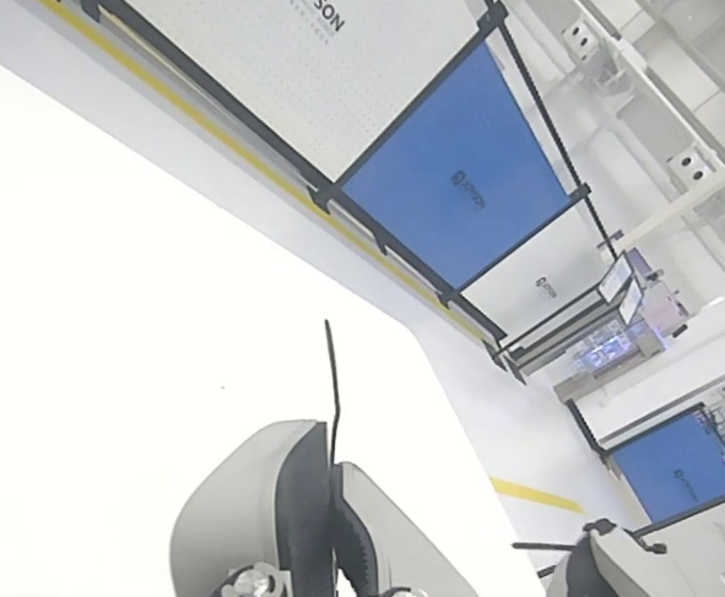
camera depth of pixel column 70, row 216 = 0.3 m.
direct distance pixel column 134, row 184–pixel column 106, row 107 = 1.6 m.
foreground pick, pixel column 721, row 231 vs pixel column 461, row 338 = Pixel column 461, row 338.
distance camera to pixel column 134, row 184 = 0.4 m.
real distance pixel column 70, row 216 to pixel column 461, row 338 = 3.2 m.
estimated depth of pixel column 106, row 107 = 1.8 m.
